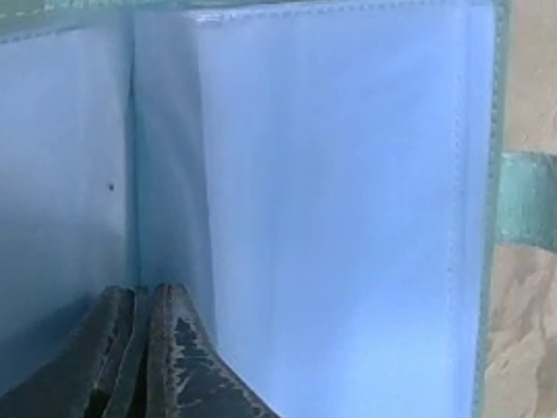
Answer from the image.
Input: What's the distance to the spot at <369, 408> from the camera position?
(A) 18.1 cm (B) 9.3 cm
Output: A
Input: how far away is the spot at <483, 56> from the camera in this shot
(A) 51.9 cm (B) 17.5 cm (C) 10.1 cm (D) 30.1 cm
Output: B
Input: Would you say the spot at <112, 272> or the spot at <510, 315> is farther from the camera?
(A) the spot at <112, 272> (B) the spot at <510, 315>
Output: B
